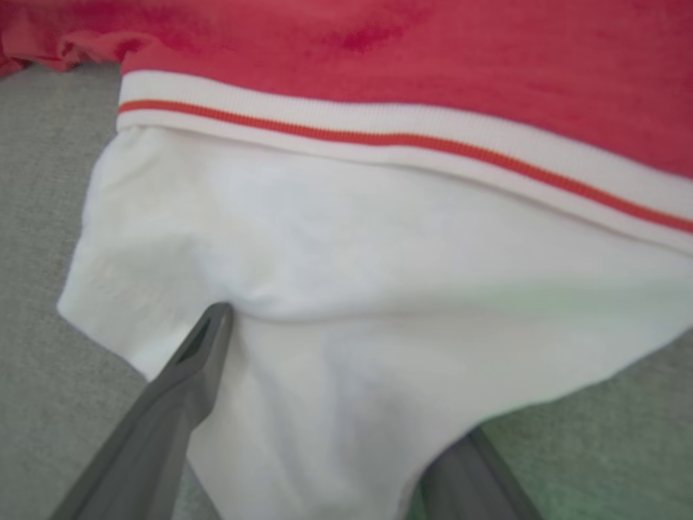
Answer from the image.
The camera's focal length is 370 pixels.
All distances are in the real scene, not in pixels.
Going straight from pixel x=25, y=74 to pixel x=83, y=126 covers 2 inches.
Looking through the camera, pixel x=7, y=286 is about 4 inches away.
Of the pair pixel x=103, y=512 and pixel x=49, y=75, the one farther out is pixel x=49, y=75.
